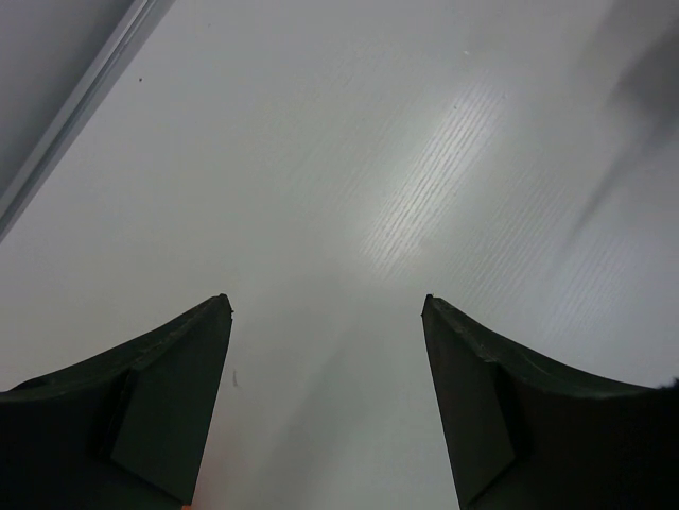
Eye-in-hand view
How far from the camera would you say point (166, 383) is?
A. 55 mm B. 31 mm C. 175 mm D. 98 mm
D. 98 mm
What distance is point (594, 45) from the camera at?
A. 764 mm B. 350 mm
B. 350 mm
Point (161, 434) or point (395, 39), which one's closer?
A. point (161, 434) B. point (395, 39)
A. point (161, 434)
